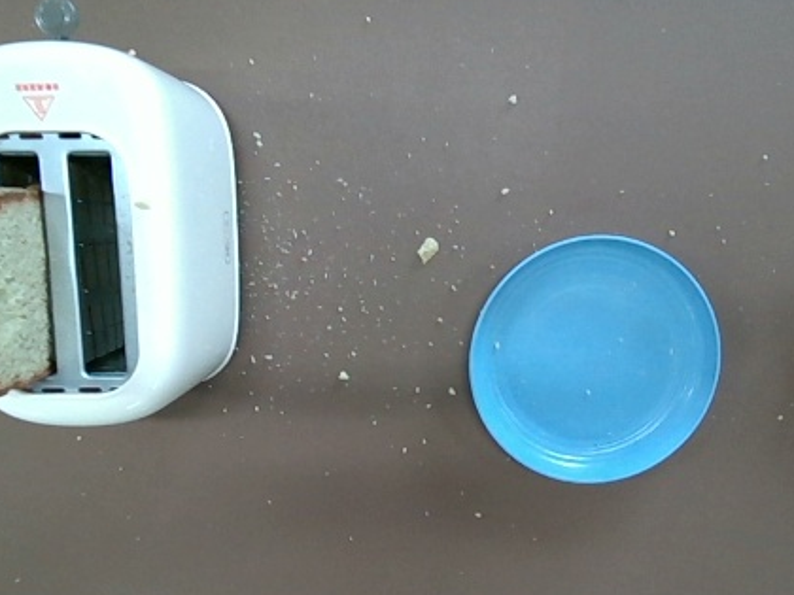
- hey, in this photo is the toaster located at [123, 144] on the left or right side of the blue plate located at [594, 342]?
1) left 2) right
- 1) left
- Check this for me: is the blue plate located at [594, 342] narrower than 29 cm?
1) No 2) Yes
- 2) Yes
- The blue plate located at [594, 342] stays where it is. Does the toaster located at [123, 144] need to move up or down in the image to get there?
1) down 2) up
- 1) down
